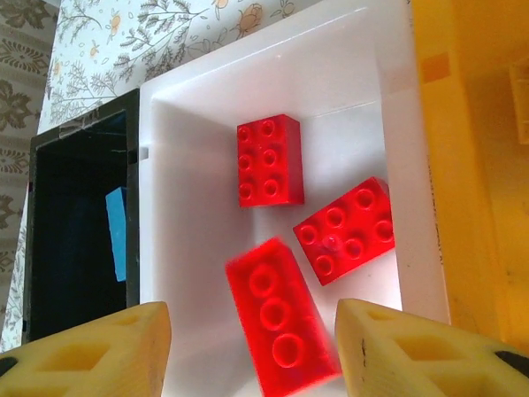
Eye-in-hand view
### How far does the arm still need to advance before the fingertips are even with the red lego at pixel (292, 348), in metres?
0.032 metres.

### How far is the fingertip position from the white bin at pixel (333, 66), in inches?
3.9 inches.

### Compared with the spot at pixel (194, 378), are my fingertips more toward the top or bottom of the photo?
Top.

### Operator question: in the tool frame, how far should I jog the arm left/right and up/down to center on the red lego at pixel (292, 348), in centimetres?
Right 1.7 centimetres / down 5.1 centimetres.

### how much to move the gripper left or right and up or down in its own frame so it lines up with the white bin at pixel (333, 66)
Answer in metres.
Right 0.033 metres / up 0.056 metres.

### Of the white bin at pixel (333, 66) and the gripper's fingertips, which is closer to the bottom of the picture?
The gripper's fingertips.

